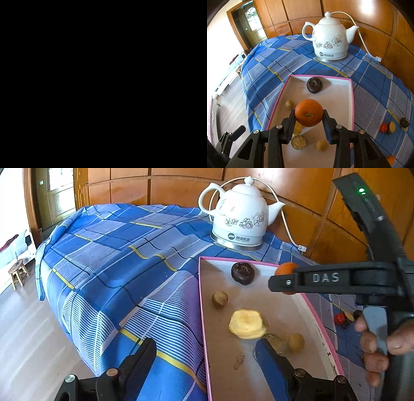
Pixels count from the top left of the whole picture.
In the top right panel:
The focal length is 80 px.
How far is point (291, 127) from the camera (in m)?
0.082
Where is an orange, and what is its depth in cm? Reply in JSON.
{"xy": [309, 112], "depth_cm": 10.1}
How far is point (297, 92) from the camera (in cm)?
23.7
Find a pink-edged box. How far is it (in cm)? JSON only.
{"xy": [352, 93], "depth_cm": 17.4}
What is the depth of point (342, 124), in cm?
16.4
